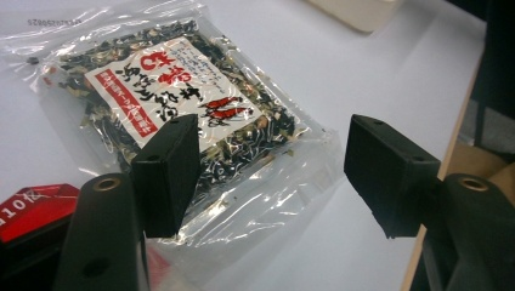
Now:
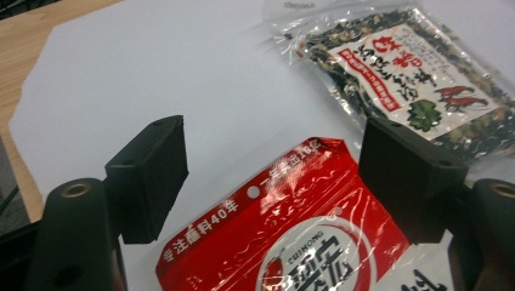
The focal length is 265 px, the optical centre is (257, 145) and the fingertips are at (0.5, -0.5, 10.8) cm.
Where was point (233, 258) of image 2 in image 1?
out of view
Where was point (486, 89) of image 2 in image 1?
[255, 96]
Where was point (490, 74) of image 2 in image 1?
[261, 81]
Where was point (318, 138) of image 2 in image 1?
[33, 188]
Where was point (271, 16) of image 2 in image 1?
[8, 38]
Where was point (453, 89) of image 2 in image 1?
[220, 101]
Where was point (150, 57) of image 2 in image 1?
out of view
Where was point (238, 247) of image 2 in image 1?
out of view
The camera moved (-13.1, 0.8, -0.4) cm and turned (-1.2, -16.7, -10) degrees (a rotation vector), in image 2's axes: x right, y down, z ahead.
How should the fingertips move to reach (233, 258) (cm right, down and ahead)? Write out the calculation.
Same point in image 1: out of view, so can't triangulate
Estimated depth: about 16.0 cm
Right of the camera = (x - centre x) * depth / focal length = (233 - 257) * 16.0 / 265 = -1.4 cm
Down from the camera = (y - centre y) * depth / focal length = (258 - 145) * 16.0 / 265 = 6.8 cm
Offset = (right, down, depth) - fingertips = (-1.4, 6.8, 16.0) - (0.5, -0.5, 10.8) = (-1.9, 7.3, 5.2) cm
Between the fingers? no
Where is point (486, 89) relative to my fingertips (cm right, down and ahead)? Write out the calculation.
Same point in image 1: (255, 96)
Lens distortion: small
With the camera's turn undone = (255, 96) rotated by (1.2, 16.7, 10) degrees = (344, 95)
Parallax in x = 344 - 486 = -142 px
Pixels from centre = 344 - 257 = 87 px
Depth = (focal length * move right - pixels from centre * move ahead) / parallax = (265 * (-13.1) - 87 * (-0.4)) / (-142) = (-3471.5 - (-34.8)) / (-142) = -3436.7 / (-142) = 24.2 cm
Right of the camera: about 21.2 cm
Down from the camera: about -5.2 cm
Offset = (right, down, depth) - fingertips = (21.2, -5.2, 24.2) - (0.5, -0.5, 10.8) = (20.7, -4.7, 13.4) cm
Between the fingers? no
